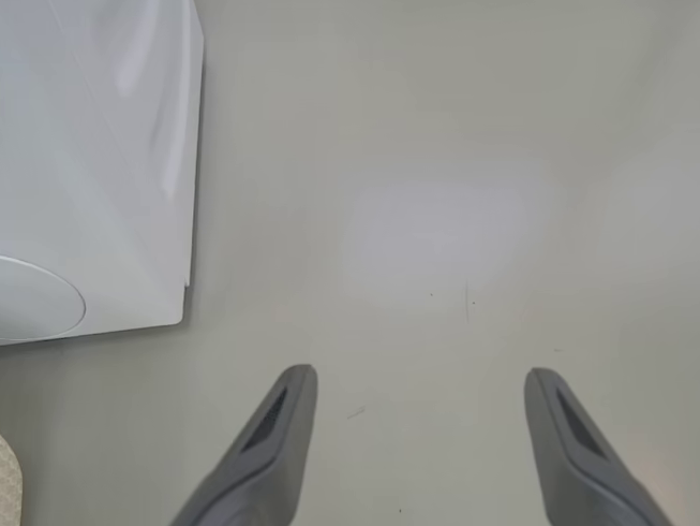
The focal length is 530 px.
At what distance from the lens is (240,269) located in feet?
1.540

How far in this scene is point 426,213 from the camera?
0.497 m

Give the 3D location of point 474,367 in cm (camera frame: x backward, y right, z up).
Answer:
(-40.3, 9.6, -8.1)

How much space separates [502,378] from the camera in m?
0.396

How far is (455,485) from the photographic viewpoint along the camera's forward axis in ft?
1.152

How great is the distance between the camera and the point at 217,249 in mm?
484

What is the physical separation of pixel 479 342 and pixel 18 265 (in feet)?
1.049

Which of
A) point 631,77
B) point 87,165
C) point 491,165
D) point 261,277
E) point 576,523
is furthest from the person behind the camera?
point 631,77

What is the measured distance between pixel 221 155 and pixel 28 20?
0.308 metres

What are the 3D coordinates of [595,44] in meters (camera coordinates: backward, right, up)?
(-0.647, 0.305, 0.272)

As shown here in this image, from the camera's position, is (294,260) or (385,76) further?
(385,76)

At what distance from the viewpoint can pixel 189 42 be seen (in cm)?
55.0

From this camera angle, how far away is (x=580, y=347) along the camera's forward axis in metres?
0.407

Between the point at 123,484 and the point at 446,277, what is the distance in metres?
0.288

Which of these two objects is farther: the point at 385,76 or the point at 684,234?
the point at 385,76

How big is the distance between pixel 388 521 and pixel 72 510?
8.33 inches

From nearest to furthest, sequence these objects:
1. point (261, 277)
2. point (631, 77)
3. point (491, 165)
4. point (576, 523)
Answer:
point (576, 523), point (261, 277), point (491, 165), point (631, 77)

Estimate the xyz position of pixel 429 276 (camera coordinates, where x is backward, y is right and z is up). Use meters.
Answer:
(-0.455, 0.068, -0.012)

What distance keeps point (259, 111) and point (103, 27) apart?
265 mm

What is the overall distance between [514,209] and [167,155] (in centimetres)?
30.4

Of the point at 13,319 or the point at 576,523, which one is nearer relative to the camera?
the point at 576,523

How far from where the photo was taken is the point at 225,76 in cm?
62.9

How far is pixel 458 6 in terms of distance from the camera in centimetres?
70.6
